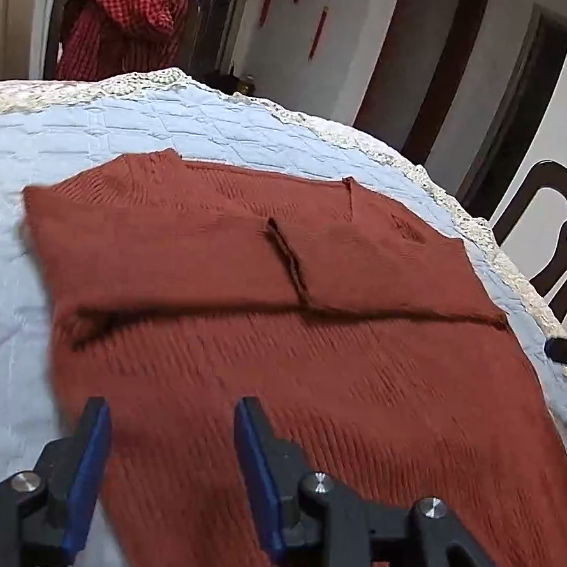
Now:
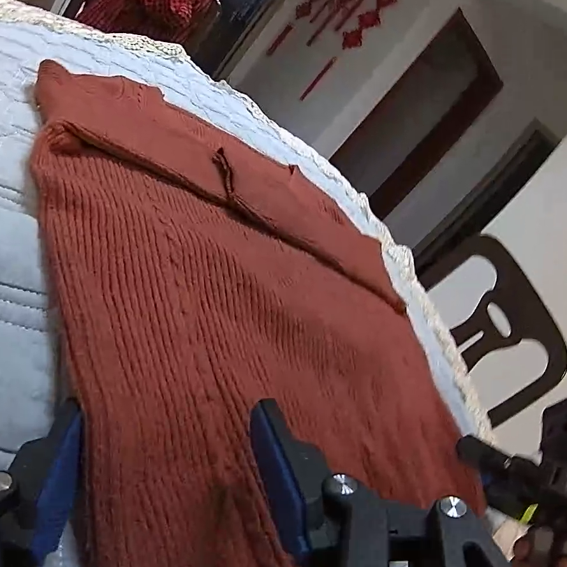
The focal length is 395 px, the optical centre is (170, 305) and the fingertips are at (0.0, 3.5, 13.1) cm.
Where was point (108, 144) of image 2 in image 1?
[138, 304]
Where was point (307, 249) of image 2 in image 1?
[400, 314]
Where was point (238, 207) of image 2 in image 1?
[316, 310]
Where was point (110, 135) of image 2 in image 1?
[137, 290]
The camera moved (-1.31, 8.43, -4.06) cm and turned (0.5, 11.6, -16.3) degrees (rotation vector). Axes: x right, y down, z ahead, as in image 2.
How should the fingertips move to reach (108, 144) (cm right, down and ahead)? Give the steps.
Same point in image 1: (138, 304)
Lens distortion: too large to triangulate
Estimated depth ≈ 21.0 cm
Right of the camera ≈ -3.5 cm
Down from the camera ≈ -9.2 cm
Offset = (right, down, depth) − fingertips = (-3.5, -9.2, 21.0) − (0.0, 3.5, 13.1) = (-3.5, -12.7, 7.9) cm
Is that point where the fingertips would close? no
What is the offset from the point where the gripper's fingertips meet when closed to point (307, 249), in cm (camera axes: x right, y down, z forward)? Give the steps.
Same point in image 1: (400, 314)
Lens distortion: too large to triangulate
Estimated depth ≈ 28.1 cm
Right of the camera ≈ 10.3 cm
Down from the camera ≈ -4.2 cm
Offset = (right, down, depth) − fingertips = (10.3, -4.2, 28.1) − (0.0, 3.5, 13.1) = (10.3, -7.7, 15.0) cm
Is that point where the fingertips would close? no
